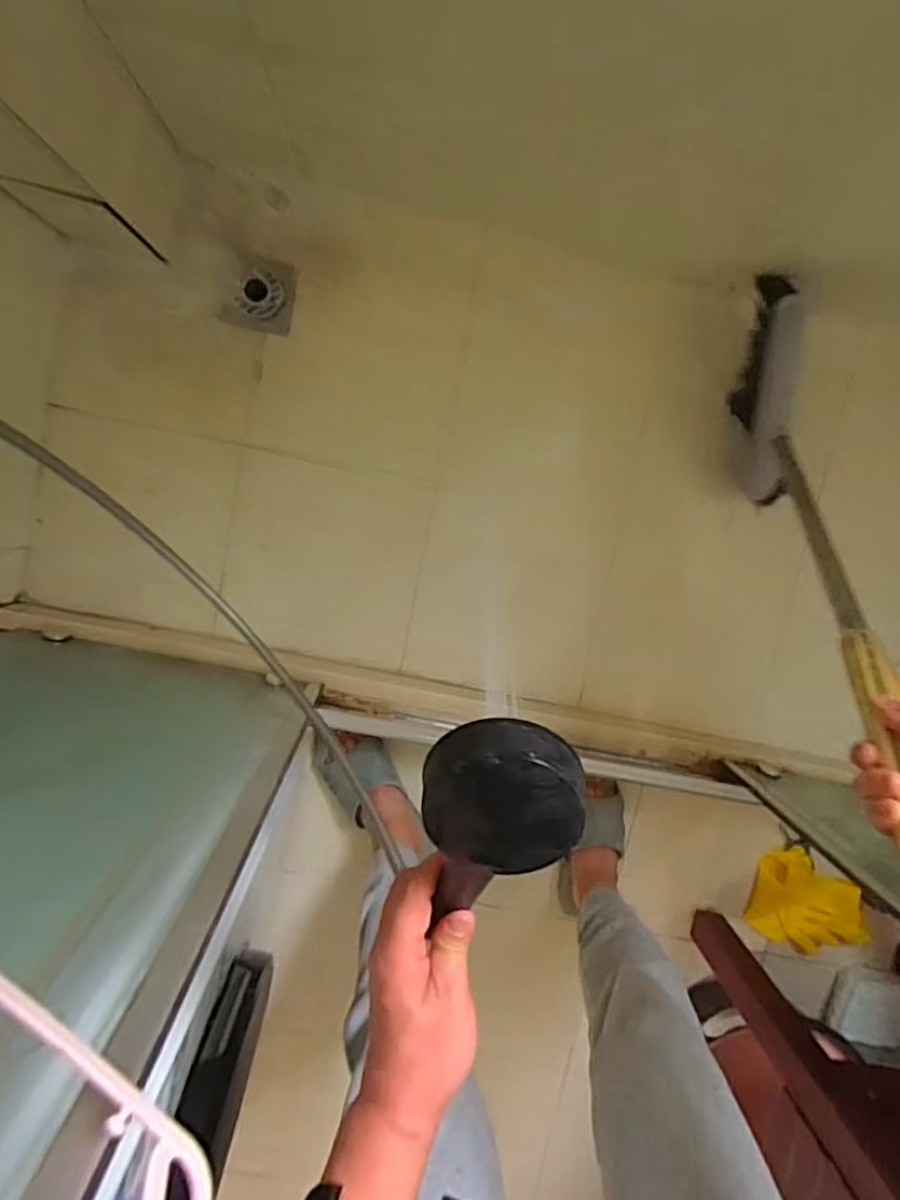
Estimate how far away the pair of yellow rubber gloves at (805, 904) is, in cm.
118.8
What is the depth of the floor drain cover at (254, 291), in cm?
98.5
